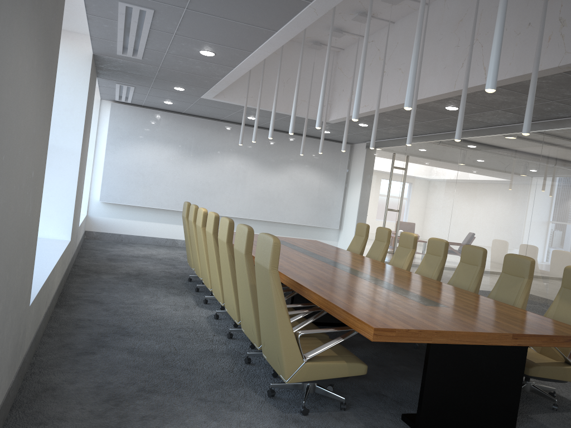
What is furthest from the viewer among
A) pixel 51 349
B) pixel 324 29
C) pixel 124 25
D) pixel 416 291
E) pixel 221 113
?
pixel 221 113

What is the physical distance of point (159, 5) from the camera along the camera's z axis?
5.08 m

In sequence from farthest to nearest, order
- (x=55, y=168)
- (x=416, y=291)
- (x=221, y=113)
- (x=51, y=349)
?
(x=221, y=113)
(x=55, y=168)
(x=416, y=291)
(x=51, y=349)

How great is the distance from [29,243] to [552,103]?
22.0 ft

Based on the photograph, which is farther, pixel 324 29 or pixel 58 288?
pixel 324 29

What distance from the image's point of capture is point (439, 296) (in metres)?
5.23

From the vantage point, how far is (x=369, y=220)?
1305 cm

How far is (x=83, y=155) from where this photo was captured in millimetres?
8261

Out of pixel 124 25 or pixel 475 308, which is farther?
pixel 124 25

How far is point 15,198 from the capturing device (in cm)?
277

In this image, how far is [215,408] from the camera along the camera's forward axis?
3.91 metres

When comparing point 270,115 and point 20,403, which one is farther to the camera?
point 270,115

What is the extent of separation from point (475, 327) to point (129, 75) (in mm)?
7370

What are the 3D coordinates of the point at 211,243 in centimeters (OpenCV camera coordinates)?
(-93, 37, 624)

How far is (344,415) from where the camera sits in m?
4.10

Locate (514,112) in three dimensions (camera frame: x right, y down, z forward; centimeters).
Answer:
(358, -159, 771)

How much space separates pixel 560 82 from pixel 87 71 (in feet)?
21.4

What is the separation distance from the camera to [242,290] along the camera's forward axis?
4916 millimetres

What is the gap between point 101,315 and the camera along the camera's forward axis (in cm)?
599

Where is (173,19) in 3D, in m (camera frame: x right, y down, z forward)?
(-1.23, -2.15, 5.45)

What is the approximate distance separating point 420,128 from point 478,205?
211 centimetres

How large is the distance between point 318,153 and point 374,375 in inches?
375

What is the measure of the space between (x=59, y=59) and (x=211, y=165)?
5.94 m
